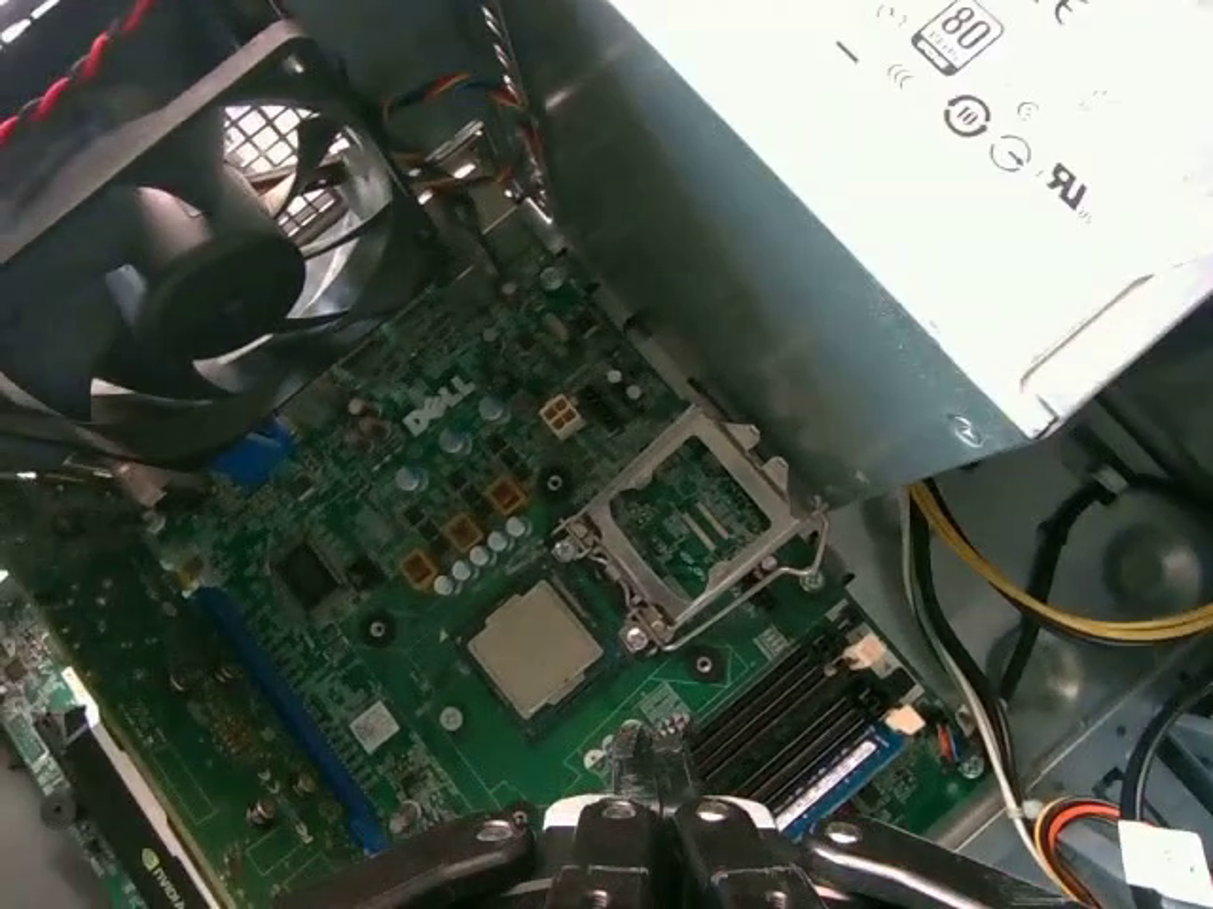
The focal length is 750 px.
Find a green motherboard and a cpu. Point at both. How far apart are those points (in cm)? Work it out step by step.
Green motherboard: at (361, 567), depth ≈ 24.9 cm
Cpu: at (535, 644), depth ≈ 23.5 cm
Offset in the image plane ≈ 6.3 cm
Depth offset = 24.9 - 23.5 = 1.4 cm
Distance = sqrt(offset in the image plane^2 + depth offset^2) = sqrt(6.3^2 + 1.4^2) = 6.5 cm
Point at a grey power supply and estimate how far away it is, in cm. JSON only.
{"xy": [851, 228], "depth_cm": 10.8}
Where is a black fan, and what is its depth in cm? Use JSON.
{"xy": [181, 247], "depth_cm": 14.4}
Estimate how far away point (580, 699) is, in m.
0.24
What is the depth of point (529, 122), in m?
0.20
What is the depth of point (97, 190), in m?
0.12
